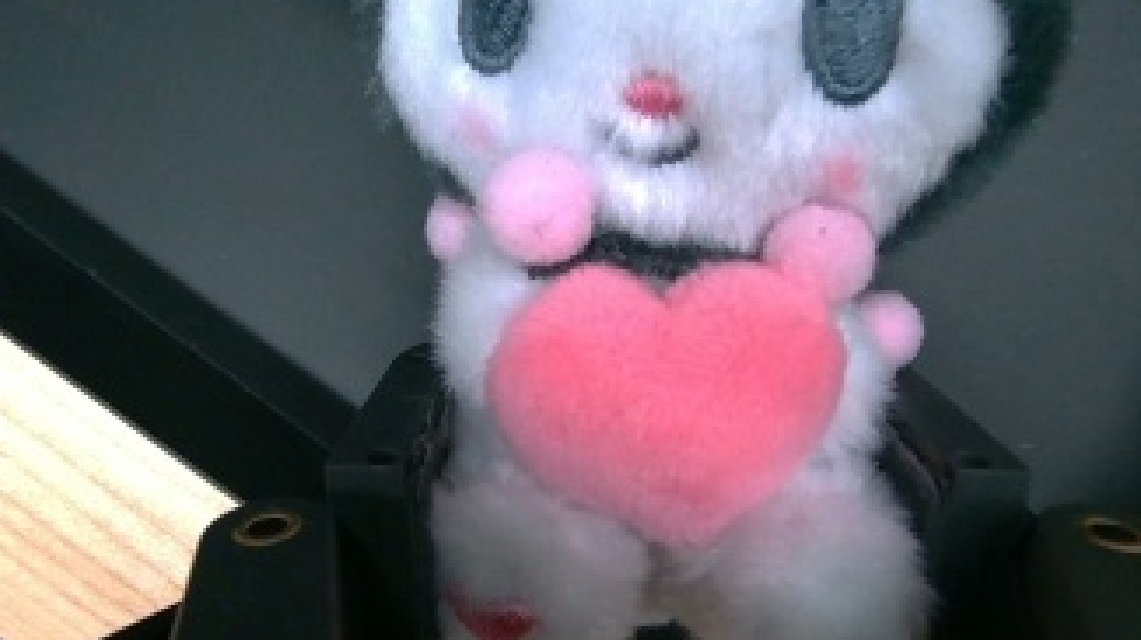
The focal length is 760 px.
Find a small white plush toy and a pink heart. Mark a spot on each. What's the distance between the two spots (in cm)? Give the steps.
Small white plush toy: pixel (687, 113), depth ~ 5.6 cm
Pink heart: pixel (659, 393), depth ~ 5.8 cm
Difference across the image ~ 2.1 cm
Depth difference = 5.8 - 5.6 = 0.2 cm
Straight-line distance = sqrt(difference across the image**2 + depth difference**2) = sqrt(2.1**2 + 0.2**2) = 2.1 cm
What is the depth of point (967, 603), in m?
0.075
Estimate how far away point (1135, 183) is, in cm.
12.0
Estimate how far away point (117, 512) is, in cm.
12.6
